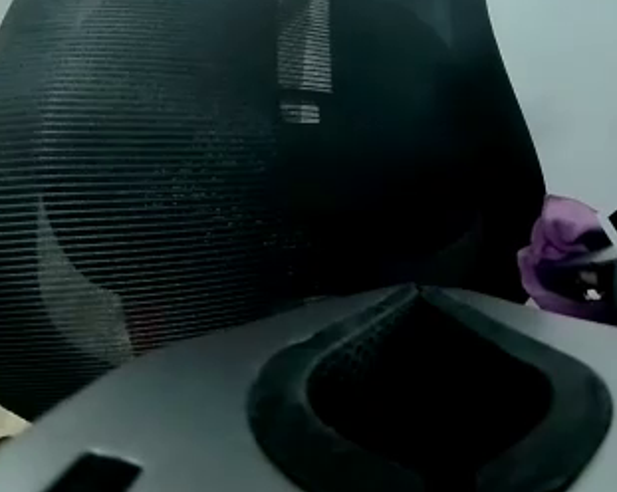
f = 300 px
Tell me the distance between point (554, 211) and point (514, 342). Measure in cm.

20.7 centimeters

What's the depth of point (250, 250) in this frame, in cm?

19.7 centimeters

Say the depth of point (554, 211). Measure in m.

0.198 meters

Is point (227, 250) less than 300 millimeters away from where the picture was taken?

Yes

